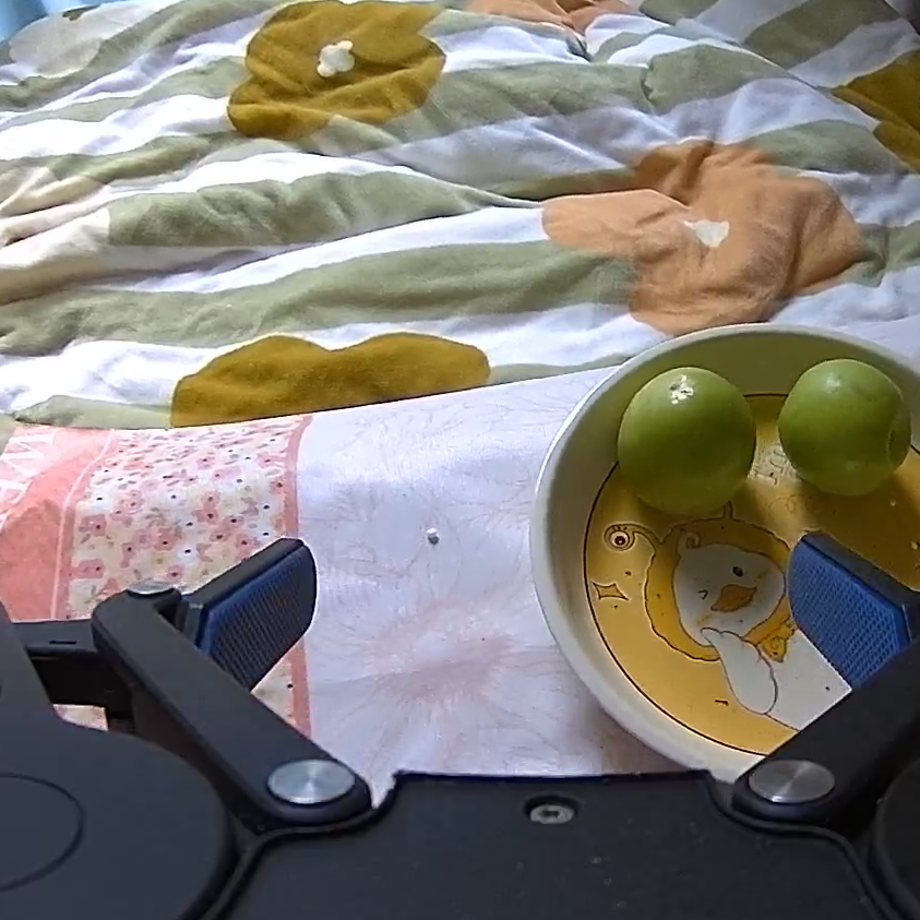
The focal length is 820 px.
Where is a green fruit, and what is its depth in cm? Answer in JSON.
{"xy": [688, 435], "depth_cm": 29.2}
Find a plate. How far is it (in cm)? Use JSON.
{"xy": [670, 618], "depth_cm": 28.9}
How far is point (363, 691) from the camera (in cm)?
27.7
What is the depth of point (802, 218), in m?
0.71
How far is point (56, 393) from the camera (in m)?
0.62
